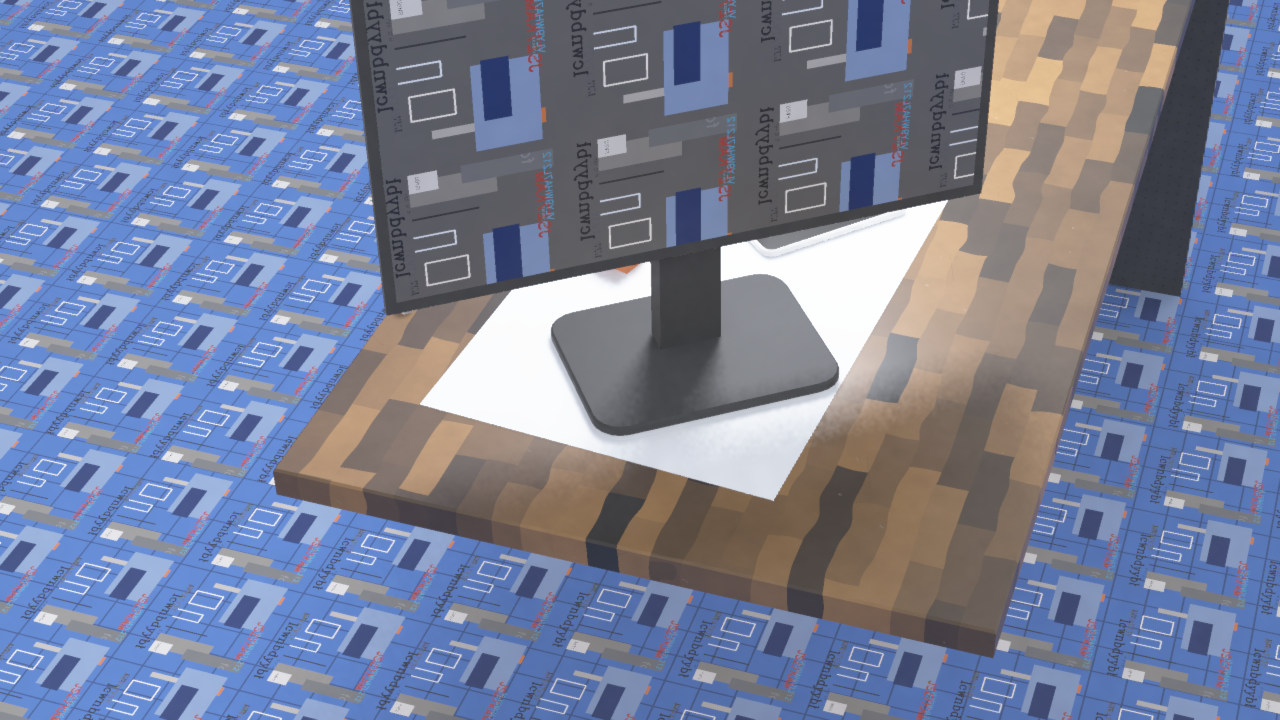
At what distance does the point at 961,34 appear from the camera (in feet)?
5.838

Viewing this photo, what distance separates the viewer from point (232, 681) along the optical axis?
8.752 ft

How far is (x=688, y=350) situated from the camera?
1.888 meters

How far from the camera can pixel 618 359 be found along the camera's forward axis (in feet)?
6.169

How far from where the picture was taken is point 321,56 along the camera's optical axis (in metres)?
3.847

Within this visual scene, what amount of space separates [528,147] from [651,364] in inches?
9.99

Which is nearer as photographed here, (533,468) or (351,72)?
(533,468)

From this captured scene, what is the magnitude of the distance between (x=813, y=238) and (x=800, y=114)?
0.860ft

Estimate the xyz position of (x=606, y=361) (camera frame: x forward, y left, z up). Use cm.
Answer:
(187.9, 2.9, -0.1)

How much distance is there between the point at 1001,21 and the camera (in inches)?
92.34

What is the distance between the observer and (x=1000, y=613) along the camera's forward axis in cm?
164.6

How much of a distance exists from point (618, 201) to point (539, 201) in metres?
0.067

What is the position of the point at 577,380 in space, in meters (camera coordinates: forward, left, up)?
(1.859, 0.053, -0.017)

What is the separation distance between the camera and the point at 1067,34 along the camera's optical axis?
2321mm

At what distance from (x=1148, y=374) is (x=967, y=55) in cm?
140.8

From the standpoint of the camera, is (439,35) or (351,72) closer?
(439,35)

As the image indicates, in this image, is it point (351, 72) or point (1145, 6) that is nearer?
point (1145, 6)
